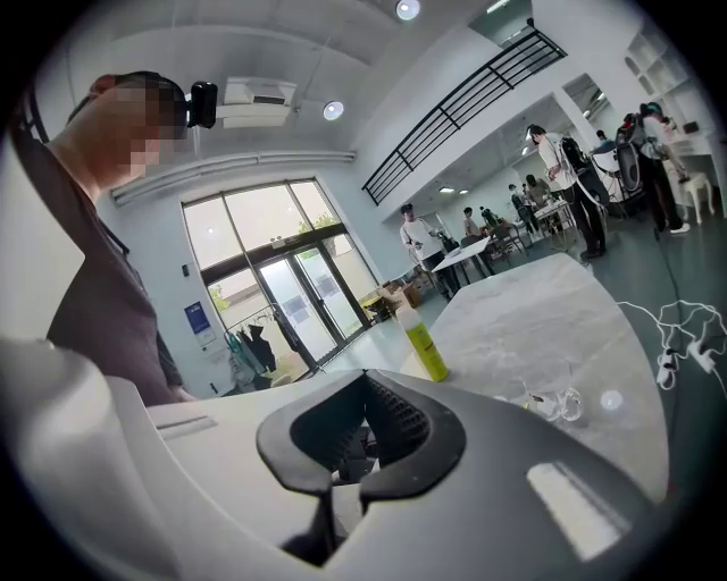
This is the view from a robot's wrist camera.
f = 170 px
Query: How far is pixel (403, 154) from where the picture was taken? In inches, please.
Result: Its depth is about 141.8 in.
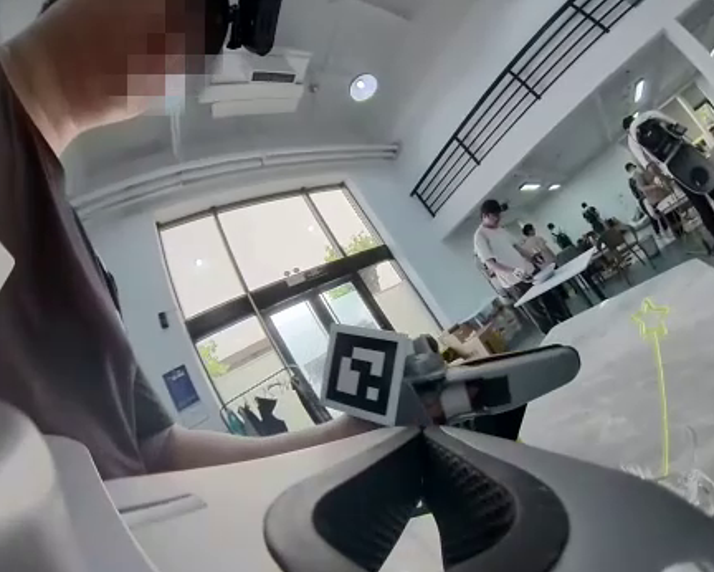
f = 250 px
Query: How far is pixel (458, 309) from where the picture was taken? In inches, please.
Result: Its depth is about 163.0 in.
